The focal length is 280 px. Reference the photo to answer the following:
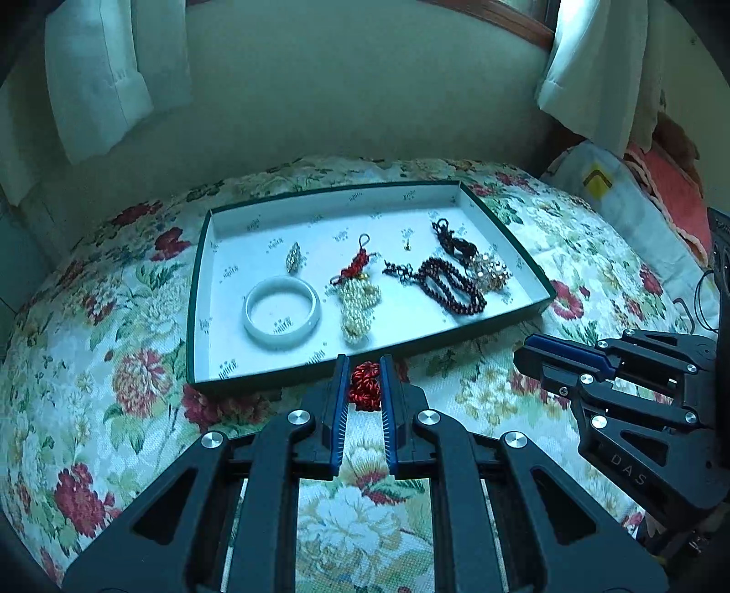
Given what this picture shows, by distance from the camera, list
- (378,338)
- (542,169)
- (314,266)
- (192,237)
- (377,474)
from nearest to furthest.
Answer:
(377,474)
(378,338)
(314,266)
(192,237)
(542,169)

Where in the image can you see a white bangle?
[281, 313]

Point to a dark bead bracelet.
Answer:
[452,288]

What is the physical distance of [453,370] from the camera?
218mm

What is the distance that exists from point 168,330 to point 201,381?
0.100m

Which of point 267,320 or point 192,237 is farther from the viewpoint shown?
point 192,237

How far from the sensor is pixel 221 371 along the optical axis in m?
0.199

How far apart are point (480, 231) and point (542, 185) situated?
1.111 feet

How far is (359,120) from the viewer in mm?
479

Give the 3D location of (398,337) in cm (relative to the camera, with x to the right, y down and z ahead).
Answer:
(2.8, 3.6, 23.3)

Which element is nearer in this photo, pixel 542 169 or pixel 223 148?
pixel 223 148

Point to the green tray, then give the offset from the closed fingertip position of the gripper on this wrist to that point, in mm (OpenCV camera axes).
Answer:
(274, 377), offset (-61, 21, 47)

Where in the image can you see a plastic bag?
(607, 192)

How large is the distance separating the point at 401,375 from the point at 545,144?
852 millimetres

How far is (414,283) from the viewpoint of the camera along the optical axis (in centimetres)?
27.2

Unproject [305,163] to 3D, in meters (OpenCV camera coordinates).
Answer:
(-0.100, -0.222, 0.431)

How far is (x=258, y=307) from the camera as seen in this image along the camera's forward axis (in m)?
0.240

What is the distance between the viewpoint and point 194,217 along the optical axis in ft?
1.160

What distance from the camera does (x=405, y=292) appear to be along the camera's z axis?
0.865 feet

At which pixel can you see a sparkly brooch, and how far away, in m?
(491, 272), 0.270 m

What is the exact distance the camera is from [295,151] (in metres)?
0.482

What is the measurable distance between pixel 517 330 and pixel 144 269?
42.1 centimetres

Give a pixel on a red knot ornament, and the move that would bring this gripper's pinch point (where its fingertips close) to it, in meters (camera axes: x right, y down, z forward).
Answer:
(365, 391), offset (0.001, 0.007, -0.013)
